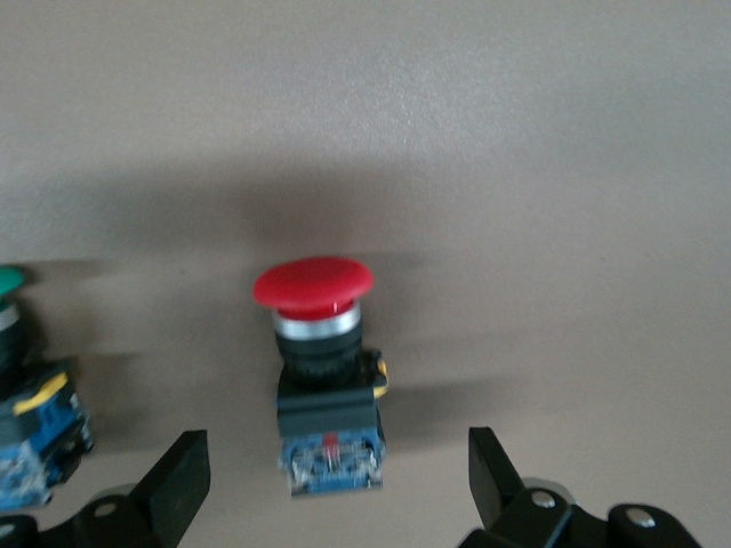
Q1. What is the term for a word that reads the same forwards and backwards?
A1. A palindrome

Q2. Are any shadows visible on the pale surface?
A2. Yes, shadows are visible on the surface.

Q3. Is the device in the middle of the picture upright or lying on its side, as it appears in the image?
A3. Upright, as pictured

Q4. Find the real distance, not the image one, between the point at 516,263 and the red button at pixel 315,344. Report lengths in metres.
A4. Approx. 0.082 m

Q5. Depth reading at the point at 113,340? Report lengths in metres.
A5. Approx. 0.164 m

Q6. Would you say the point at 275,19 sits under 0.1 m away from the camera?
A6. No

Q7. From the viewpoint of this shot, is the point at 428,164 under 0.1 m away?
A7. No

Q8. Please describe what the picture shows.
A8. The picture shows a red mushroom-shaped push button with a blue base on a plain pale surface, with part of a similar green-topped button at the left and black gripper fingers at the lower edge.

